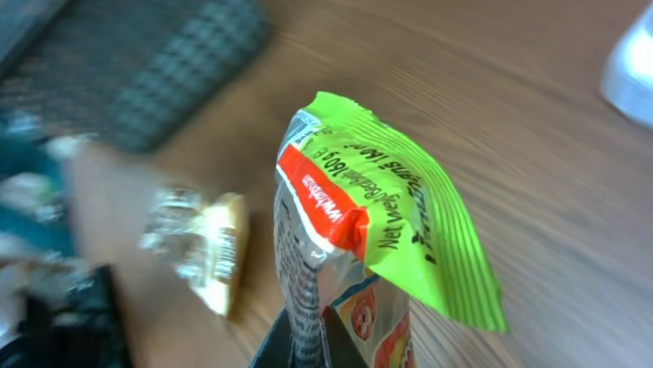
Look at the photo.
Measured from the camera, point x=248, y=223 is 49.3 centimeters away.
Along the camera's viewing axis, point x=604, y=99 is 36.2 centimeters out.
The distance between the camera and point x=555, y=110 comes out to 37.8 centimeters.
